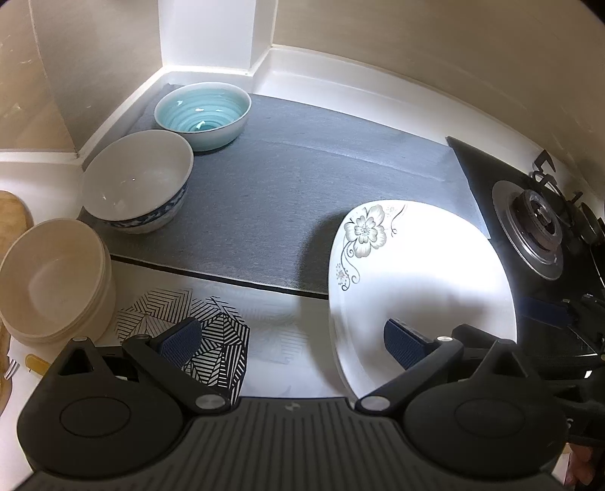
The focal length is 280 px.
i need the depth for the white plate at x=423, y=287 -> 26 cm
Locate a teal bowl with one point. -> x=203, y=113
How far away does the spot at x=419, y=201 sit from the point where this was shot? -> 33 cm
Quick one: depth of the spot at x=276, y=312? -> 24 cm
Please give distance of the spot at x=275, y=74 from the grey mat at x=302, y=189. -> 30 cm
